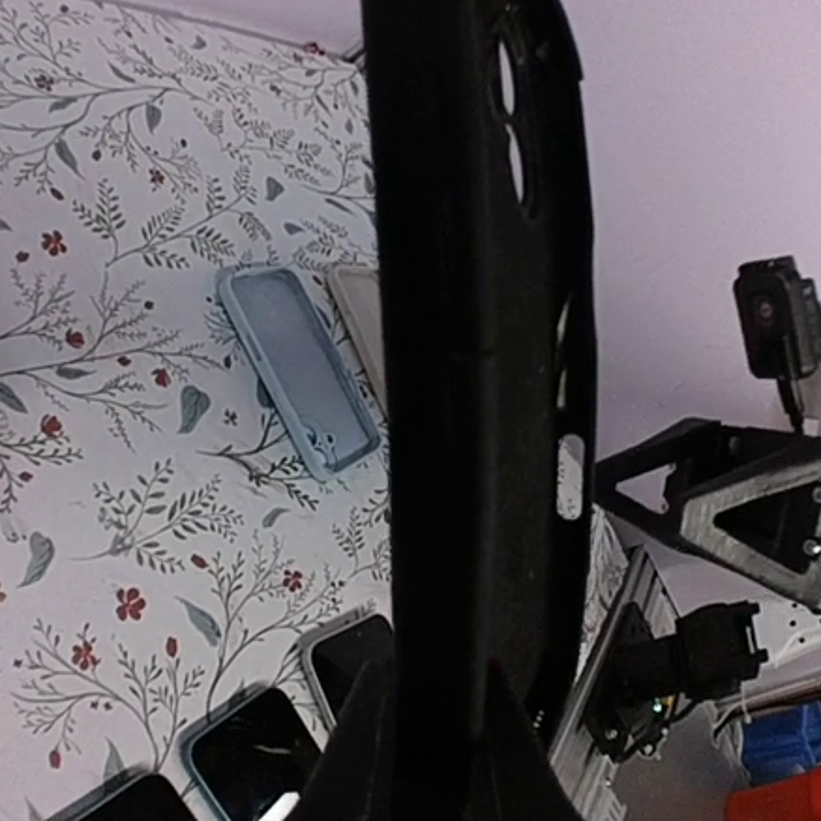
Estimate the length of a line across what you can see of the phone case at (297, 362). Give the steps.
Physical span ≈ 15.1 cm
Opposite edges: (250, 271), (350, 464)
Span in the image = √((350 - 250)² + (464 - 271)²) = 217 px
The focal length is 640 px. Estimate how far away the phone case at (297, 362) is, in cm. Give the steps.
Depth = focal length × physical span / span in the image = 640 × 15.1 / 217 = 44.5 cm
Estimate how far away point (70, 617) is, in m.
0.24
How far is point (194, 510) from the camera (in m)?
0.32
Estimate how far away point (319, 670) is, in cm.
32.2
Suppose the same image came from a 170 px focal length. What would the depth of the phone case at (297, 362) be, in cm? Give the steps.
Depth = focal length × physical span / span in the image = 170 × 15.1 / 217 = 11.8 cm
